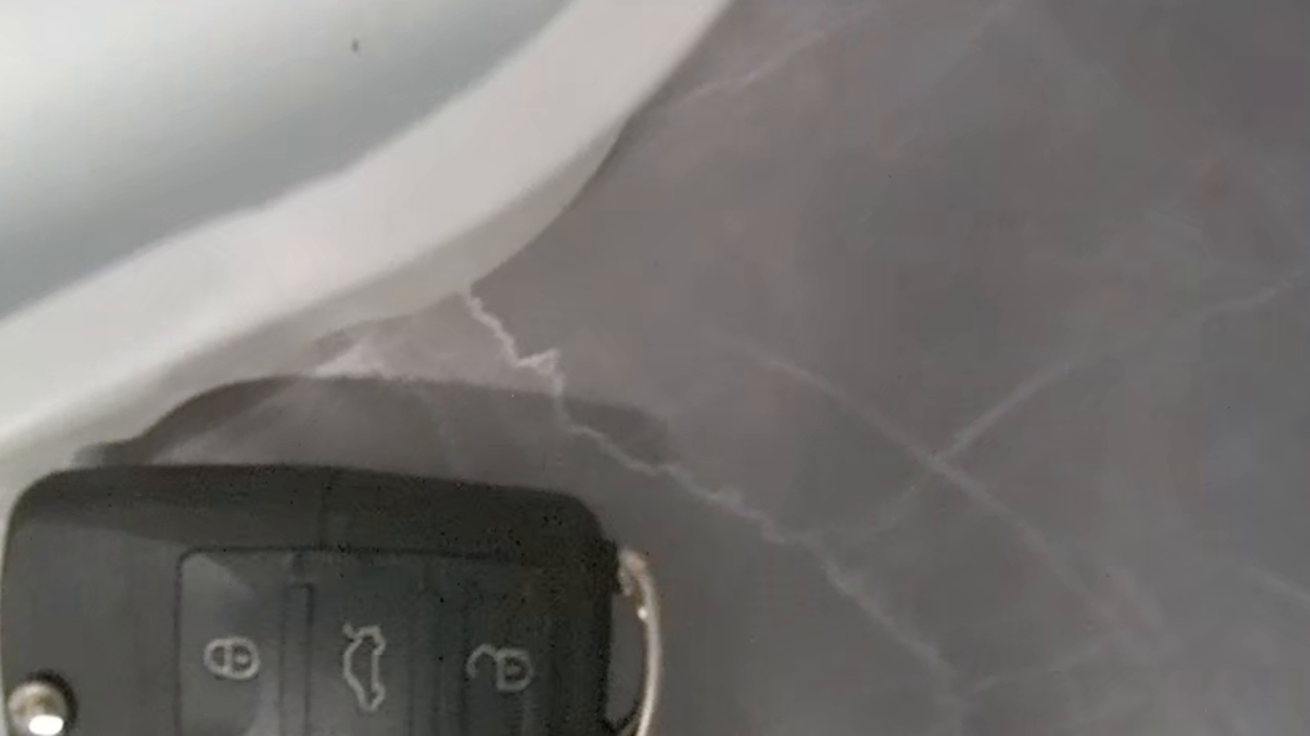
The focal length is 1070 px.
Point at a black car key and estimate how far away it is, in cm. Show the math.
Pixel: (325, 643)
Edge pixels: (2, 628), (658, 655)
Apparent size = √((658 - 2)² + (655 - 628)²) = 657 px
True size ≈ 7.0 cm
Distance from the camera = focal length · true size / apparent size = 1070 · 7.0 / 657 = 11.4 cm
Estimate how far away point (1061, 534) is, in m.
0.12
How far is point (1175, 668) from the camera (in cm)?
11.8
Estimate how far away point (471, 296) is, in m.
0.12
